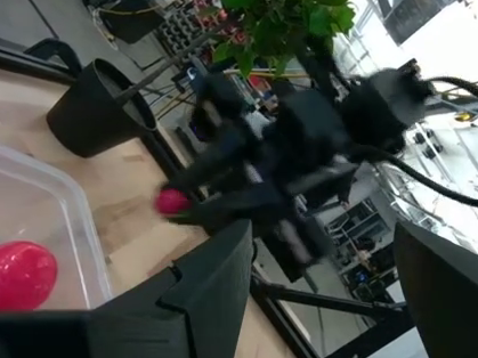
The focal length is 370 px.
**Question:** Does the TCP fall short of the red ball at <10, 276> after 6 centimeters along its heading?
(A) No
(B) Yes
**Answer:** (B) Yes

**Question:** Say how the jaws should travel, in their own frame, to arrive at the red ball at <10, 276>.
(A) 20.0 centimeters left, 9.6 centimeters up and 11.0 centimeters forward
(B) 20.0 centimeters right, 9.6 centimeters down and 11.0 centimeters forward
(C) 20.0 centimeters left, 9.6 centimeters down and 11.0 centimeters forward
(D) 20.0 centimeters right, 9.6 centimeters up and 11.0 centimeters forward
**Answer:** (C) 20.0 centimeters left, 9.6 centimeters down and 11.0 centimeters forward

